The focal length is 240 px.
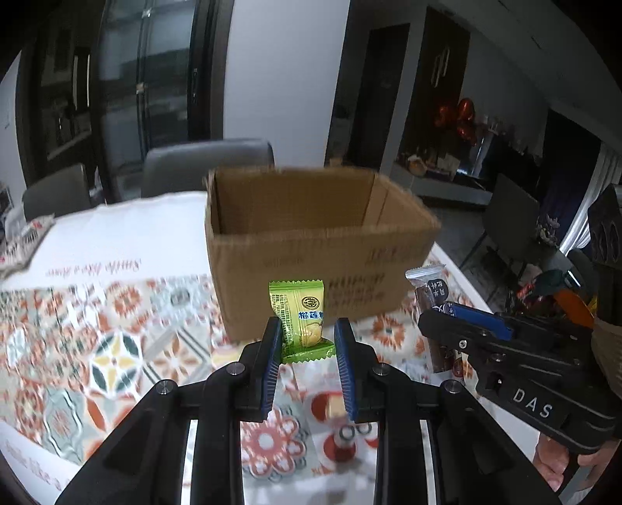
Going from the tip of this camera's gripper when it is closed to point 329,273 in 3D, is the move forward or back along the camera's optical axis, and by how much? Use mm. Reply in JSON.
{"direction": "forward", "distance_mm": 87}

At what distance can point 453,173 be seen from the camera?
2.129 m

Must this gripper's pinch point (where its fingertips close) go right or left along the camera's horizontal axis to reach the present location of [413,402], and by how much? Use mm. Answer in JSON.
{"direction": "right", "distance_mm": 34}

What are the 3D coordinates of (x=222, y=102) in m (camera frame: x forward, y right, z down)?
(0.960, -0.437, -0.827)

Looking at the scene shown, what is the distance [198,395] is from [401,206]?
30.0cm

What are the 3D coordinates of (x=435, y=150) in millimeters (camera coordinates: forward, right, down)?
(2192, 1424, -1272)

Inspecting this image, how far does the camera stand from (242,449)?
17.4 cm

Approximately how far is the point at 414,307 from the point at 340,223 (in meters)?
0.176

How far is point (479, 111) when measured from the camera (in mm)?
1904

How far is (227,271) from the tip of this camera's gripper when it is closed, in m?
0.085

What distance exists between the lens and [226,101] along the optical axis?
37.92 inches

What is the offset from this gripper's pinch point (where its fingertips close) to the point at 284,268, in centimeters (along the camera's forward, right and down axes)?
(6.5, -1.9, -3.1)

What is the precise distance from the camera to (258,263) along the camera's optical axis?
18.5 cm

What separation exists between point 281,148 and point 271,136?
0.315 feet

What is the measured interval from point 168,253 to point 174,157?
1.056 ft

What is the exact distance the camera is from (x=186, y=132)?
3.564 ft

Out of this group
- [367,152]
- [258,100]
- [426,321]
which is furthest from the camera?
[367,152]

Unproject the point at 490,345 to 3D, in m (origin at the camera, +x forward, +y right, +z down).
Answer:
(0.094, 0.097, 0.043)

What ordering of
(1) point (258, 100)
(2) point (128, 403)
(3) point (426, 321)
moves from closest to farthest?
(3) point (426, 321)
(2) point (128, 403)
(1) point (258, 100)

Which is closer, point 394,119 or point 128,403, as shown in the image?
point 128,403

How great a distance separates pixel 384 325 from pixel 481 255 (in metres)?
2.129

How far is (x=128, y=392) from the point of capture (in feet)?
0.612

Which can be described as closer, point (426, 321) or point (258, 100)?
point (426, 321)

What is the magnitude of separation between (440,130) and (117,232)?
112.42 inches

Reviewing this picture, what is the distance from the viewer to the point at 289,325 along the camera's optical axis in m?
0.122

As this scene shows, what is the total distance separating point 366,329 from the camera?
0.303 meters

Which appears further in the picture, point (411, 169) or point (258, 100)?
point (411, 169)
